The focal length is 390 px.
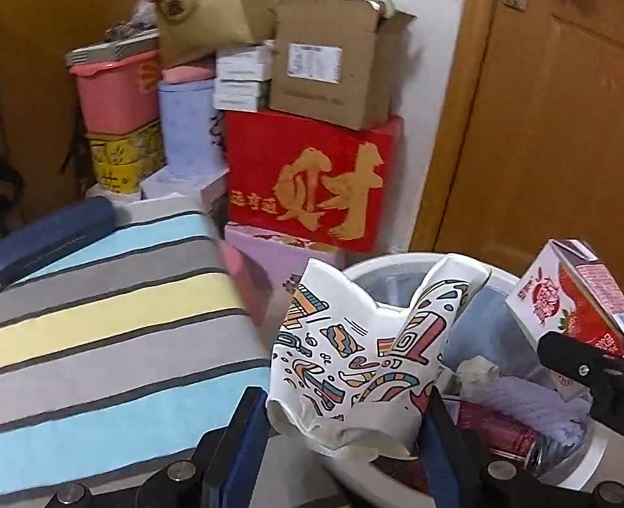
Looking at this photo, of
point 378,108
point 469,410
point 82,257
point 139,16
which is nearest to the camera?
point 469,410

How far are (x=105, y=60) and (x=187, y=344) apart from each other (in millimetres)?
840

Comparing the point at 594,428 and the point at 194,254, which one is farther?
the point at 194,254

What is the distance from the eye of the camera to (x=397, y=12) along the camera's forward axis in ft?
2.014

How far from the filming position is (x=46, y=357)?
222mm

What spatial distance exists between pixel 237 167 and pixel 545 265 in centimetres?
84.6

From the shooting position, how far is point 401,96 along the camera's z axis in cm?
85.4

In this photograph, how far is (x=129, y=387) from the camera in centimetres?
21.3

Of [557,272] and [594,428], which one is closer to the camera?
[557,272]

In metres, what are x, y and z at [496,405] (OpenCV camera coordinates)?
(0.150, 0.122, 0.273)

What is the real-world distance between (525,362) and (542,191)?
2.135 ft

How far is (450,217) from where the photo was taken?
92.9 centimetres

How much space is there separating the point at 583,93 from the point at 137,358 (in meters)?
0.907

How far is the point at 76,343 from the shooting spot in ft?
0.773

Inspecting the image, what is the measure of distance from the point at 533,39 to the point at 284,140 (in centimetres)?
59.6

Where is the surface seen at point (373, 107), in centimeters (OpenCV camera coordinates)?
(12.0, -30.0, 74.4)

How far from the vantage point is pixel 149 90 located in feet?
2.891

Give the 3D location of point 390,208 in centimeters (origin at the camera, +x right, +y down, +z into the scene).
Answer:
(20.7, -12.2, 101.9)

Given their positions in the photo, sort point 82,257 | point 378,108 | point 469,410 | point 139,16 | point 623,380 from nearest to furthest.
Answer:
point 623,380 < point 469,410 < point 82,257 < point 378,108 < point 139,16

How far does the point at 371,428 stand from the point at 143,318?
0.216 metres

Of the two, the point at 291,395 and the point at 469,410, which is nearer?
the point at 291,395

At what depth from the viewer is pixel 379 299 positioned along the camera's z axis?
1.089ft

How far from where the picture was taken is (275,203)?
947 millimetres
